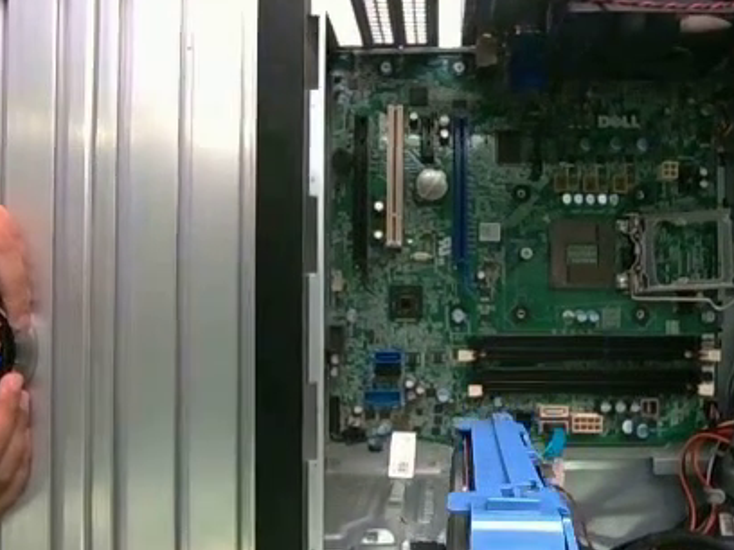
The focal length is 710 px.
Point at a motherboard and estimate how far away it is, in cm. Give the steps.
Position in the image: (533, 250)
Edges: (534, 88), (534, 437)
Span in pixels = 437 − 88 = 349 px
True span ≈ 21.6 cm
Distance = focal length × true span ÷ span in pixels = 710 × 21.6 ÷ 349 = 43.9 cm
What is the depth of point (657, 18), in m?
0.320
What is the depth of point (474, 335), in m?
0.439
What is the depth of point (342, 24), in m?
0.405
